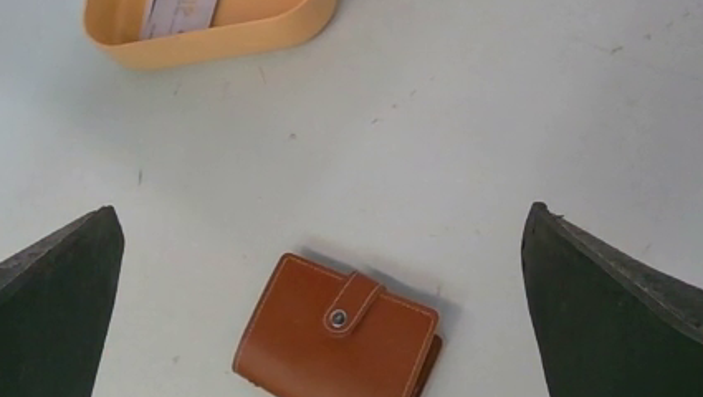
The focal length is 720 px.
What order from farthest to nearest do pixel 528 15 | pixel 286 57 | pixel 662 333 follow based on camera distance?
1. pixel 286 57
2. pixel 528 15
3. pixel 662 333

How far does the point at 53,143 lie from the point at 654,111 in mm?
422

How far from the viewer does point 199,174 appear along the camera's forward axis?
0.491 meters

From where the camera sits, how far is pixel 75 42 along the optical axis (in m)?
0.567

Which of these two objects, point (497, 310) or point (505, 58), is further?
point (505, 58)

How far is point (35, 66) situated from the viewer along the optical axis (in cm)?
57.0

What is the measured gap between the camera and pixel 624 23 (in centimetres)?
44.3

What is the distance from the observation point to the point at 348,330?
1.325ft

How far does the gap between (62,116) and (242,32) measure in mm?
170

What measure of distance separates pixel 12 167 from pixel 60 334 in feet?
1.569

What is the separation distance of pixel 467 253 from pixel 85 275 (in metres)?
0.318

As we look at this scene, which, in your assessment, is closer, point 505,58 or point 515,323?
point 515,323

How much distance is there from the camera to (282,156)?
47.8 cm

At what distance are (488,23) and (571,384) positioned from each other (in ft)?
1.242

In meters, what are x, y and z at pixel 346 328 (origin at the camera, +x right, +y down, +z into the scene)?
(-0.003, 0.072, 0.404)

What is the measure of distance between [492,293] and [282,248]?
0.132 metres

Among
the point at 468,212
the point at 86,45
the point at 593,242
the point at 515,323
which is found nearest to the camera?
the point at 593,242

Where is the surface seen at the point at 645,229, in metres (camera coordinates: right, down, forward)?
(0.162, 0.016, 0.399)

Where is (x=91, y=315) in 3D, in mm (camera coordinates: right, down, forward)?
(-47, 21, 130)

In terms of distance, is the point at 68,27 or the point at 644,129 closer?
the point at 644,129

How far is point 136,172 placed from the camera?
0.505 meters

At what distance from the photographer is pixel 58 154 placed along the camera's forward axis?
53.1 centimetres

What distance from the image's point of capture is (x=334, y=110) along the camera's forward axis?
47.8 centimetres
